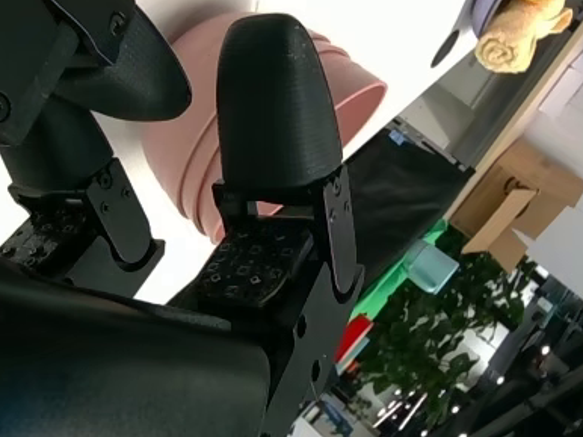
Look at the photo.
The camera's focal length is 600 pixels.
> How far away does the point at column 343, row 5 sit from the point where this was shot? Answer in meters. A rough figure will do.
Looking through the camera, the point at column 343, row 5 is about 0.44 m away.
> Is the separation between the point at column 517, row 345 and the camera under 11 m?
yep
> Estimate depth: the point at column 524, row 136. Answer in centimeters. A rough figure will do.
The point at column 524, row 136 appears at a camera distance of 209 cm.
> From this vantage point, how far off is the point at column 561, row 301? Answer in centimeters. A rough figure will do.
The estimated depth of the point at column 561, row 301 from the camera is 428 cm.
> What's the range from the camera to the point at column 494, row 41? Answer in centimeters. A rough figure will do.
The depth of the point at column 494, row 41 is 68 cm.
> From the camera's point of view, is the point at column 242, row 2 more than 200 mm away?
yep
